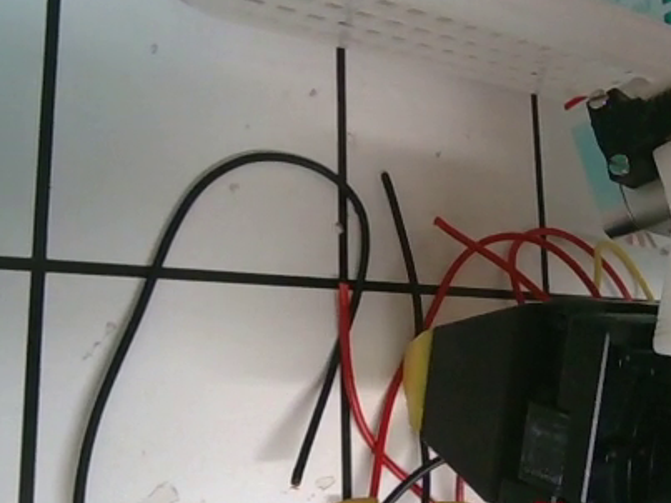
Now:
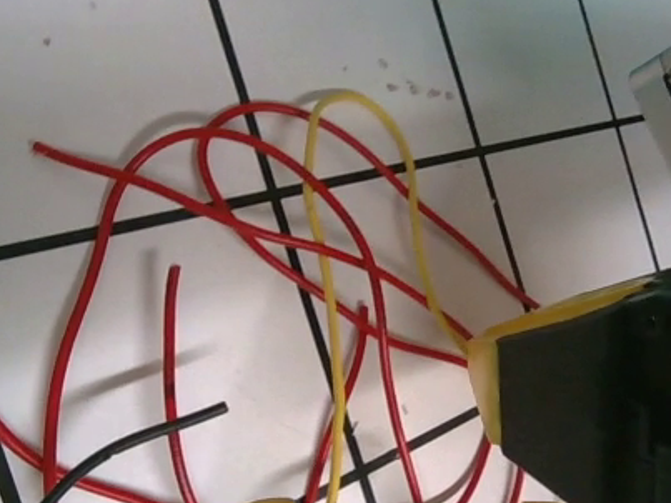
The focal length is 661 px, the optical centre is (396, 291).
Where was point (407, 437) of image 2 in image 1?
out of view
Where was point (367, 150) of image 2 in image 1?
[615, 283]
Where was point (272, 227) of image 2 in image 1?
hidden
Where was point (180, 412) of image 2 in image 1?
hidden
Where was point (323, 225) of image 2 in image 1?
hidden
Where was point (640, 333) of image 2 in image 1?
moved
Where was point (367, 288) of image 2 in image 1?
hidden
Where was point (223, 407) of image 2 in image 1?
hidden
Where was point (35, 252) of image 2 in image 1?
[401, 294]
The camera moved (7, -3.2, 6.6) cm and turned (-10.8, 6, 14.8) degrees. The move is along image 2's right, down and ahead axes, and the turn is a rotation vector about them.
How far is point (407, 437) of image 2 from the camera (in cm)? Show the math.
Same point in image 1: out of view, so can't triangulate
Depth by eye ≈ 24.2 cm
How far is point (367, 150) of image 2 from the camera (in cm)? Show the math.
Same point in image 1: (615, 283)
Lens distortion: small
Corrected for the turn = (615, 283) rotated by (10.8, -6, -14.8) degrees = (521, 112)
Parallax in x = 521 - 367 = 154 px
Pixels from centre = 521 - 396 = 125 px
Depth = (focal length * move right - pixels from centre * move ahead) / parallax = (661 * 7 - 125 * 6.6) / 154 = (4627 - 825) / 154 = 3802 / 154 = 24.7 cm
